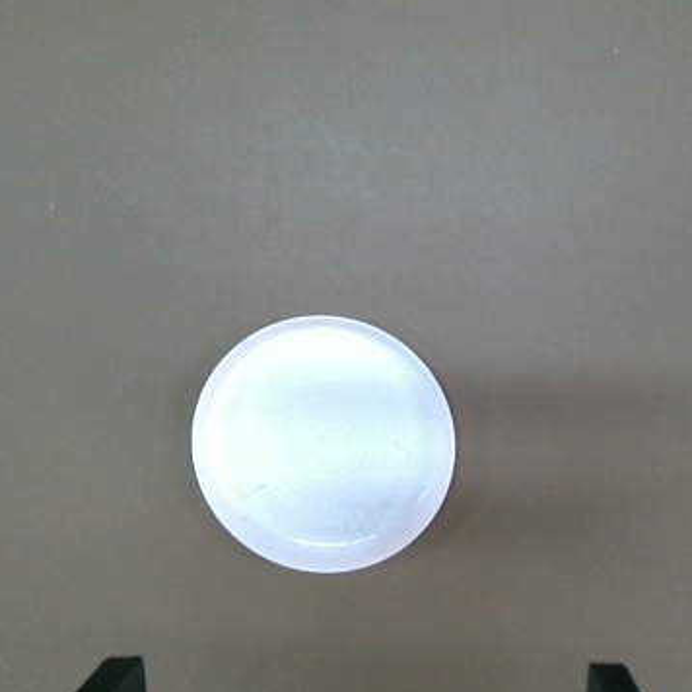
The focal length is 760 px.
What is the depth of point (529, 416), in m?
0.54
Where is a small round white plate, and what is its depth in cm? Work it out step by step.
Position in the image: (325, 438)
Edge pixels: (193, 445), (453, 445)
Size in pixels = 453 - 193 = 260 px
Physical size ≈ 18.5 cm
Distance from the camera = focal length × physical size / size in pixels = 760 × 18.5 / 260 = 54.1 cm
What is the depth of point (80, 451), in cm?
55.1
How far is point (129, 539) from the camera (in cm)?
56.1
